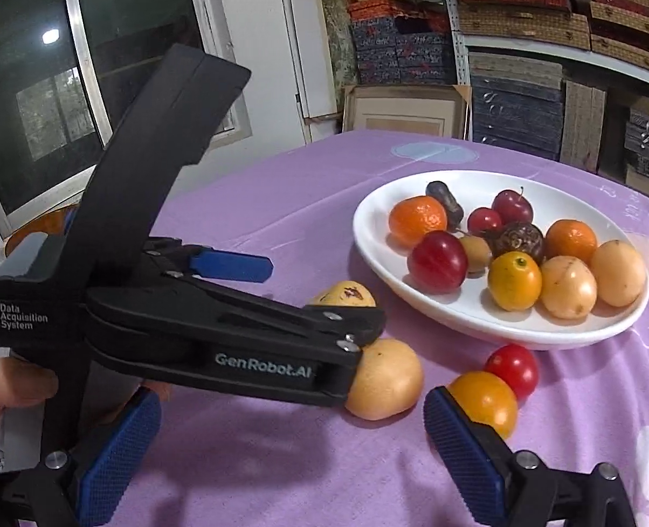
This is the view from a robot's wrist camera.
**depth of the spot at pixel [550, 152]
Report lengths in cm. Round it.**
103 cm or so.

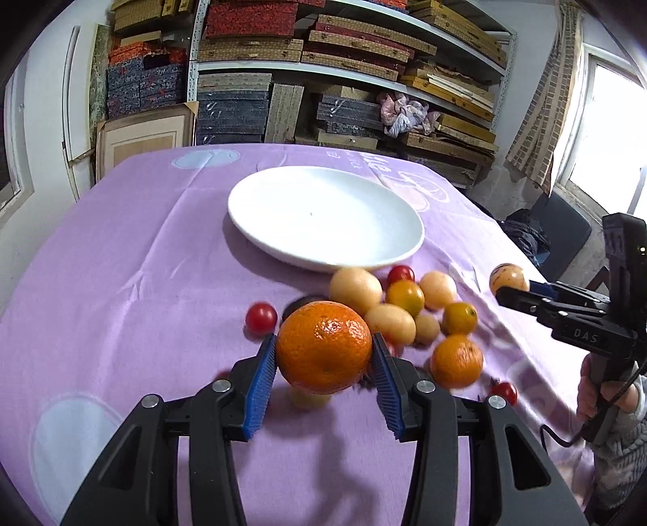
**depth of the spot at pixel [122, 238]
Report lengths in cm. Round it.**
25 cm or so.

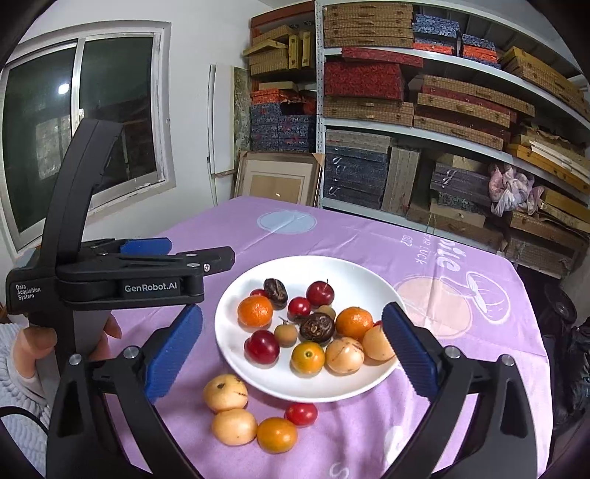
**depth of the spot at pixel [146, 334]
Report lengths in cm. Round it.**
27 cm or so.

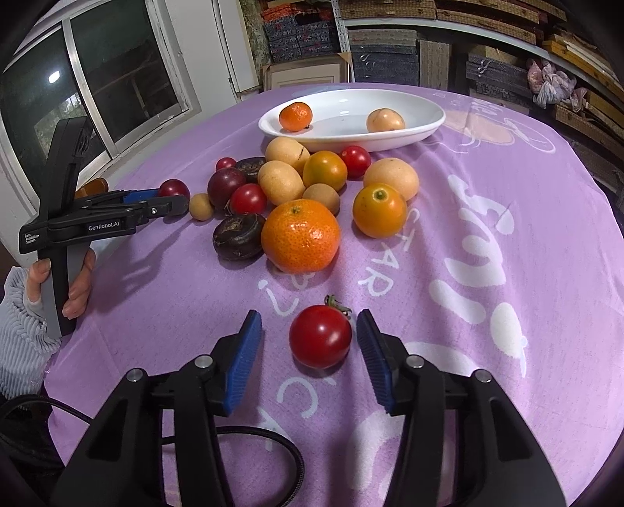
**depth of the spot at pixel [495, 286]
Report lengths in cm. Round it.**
12 cm or so.

